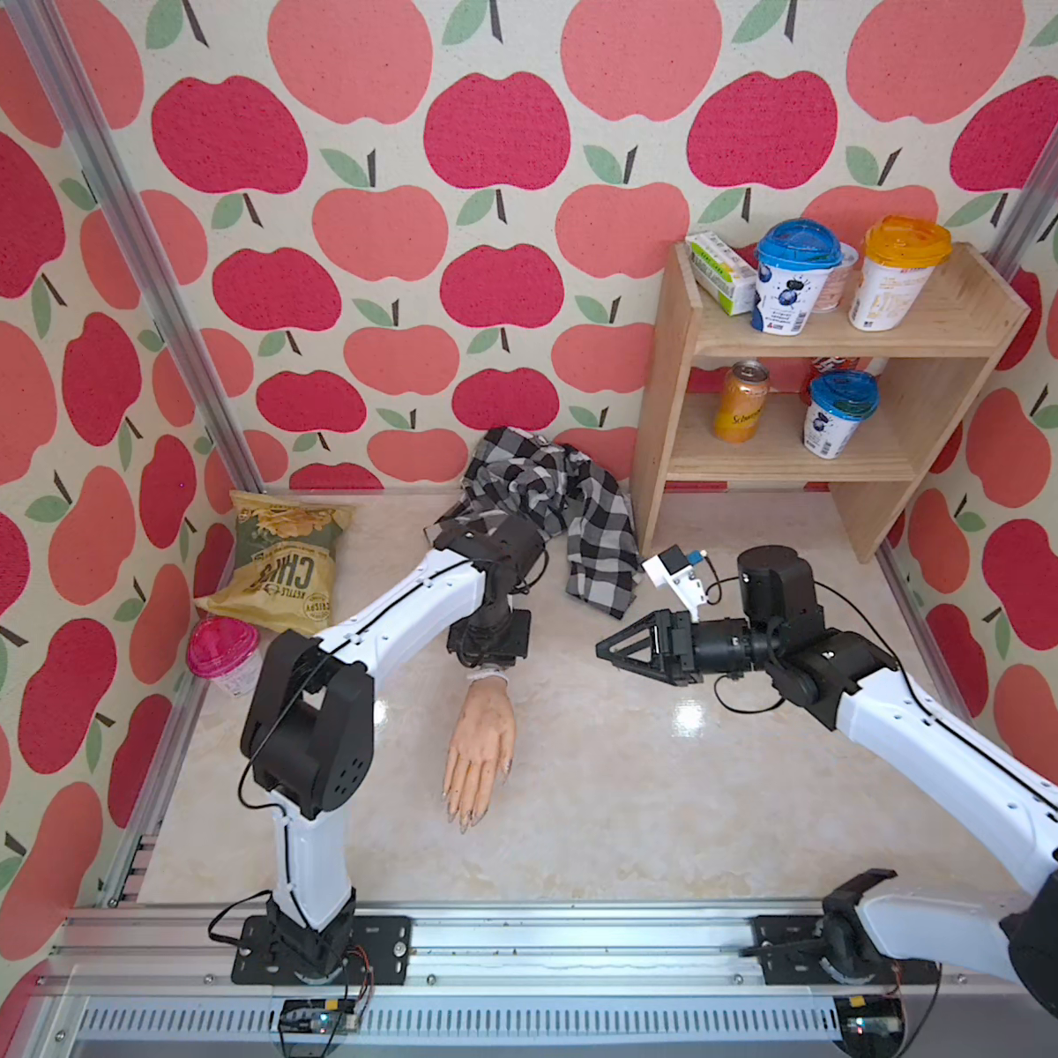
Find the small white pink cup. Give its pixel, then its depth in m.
(830, 301), 0.840 m
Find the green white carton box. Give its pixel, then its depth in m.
(723, 274), 0.834 m
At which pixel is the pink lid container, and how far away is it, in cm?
(216, 644), 90.7 cm
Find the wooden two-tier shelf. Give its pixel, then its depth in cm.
(719, 399), 96.6 cm
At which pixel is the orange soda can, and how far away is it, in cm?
(743, 395), 93.1 cm
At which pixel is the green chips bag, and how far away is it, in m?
(283, 574), 1.016 m
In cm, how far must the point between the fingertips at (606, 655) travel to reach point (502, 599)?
13.7
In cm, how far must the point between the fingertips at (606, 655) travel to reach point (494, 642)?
14.2
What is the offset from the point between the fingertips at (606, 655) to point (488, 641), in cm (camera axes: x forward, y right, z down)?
5.4, -13.6, -0.8
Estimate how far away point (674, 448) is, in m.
0.928
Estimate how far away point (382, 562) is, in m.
1.133
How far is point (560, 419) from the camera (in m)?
1.151
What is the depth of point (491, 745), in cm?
79.1
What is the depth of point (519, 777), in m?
0.898
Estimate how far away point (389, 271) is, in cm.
94.4
